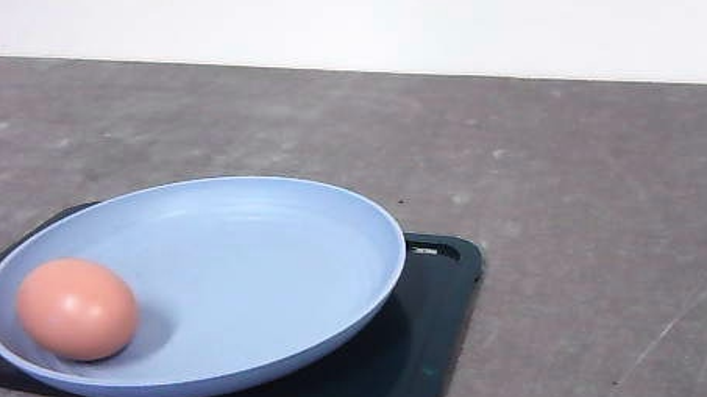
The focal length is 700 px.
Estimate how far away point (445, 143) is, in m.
0.561
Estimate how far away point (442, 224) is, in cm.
44.8
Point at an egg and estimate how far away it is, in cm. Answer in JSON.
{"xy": [77, 308], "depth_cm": 29.8}
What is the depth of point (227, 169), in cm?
52.2
